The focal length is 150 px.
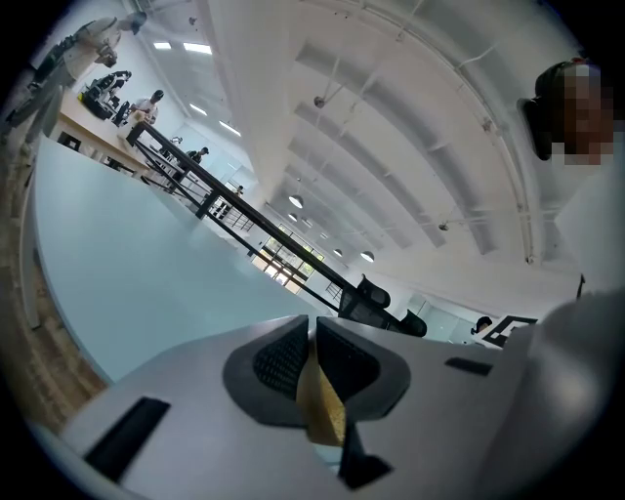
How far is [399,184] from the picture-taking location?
3341mm

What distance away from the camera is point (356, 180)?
4.240 metres

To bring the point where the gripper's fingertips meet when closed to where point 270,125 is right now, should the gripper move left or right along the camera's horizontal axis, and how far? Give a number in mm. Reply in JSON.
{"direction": "left", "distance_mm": 1147}

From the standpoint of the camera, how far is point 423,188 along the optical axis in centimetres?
281.8

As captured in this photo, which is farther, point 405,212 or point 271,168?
point 271,168

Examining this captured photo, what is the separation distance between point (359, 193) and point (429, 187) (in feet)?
7.465

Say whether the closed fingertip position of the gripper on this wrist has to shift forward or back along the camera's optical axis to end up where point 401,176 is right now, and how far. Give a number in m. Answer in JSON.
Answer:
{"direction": "forward", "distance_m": 2.928}

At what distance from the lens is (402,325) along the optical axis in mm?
1285

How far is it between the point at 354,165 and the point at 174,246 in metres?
4.481

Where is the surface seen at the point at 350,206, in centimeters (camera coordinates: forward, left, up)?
(538.9, -142.4, 157.5)

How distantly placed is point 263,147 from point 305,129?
1.404 metres

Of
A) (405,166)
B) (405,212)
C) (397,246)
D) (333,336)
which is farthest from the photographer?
(397,246)

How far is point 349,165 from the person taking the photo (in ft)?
12.939

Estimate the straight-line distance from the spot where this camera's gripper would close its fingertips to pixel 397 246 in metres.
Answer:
6.280

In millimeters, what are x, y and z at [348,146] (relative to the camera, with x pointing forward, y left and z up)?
(3317, -917, 2606)

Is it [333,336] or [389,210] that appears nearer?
[333,336]

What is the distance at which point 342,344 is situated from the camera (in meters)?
0.075

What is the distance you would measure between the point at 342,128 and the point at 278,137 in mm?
2099

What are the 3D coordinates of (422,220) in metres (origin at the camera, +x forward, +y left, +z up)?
(3.682, -3.190, 0.810)

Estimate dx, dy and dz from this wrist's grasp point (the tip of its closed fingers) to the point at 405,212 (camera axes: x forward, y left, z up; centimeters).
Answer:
(381.0, -277.1, 111.8)

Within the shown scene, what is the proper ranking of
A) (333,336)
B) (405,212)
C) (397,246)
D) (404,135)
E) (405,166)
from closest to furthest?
(333,336) < (404,135) < (405,166) < (405,212) < (397,246)

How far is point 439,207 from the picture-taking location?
2.842 metres

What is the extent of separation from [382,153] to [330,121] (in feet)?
4.895

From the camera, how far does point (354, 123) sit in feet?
8.427

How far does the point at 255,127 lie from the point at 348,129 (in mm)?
2290

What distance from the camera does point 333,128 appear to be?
10.214 feet

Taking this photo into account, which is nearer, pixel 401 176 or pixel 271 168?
pixel 401 176
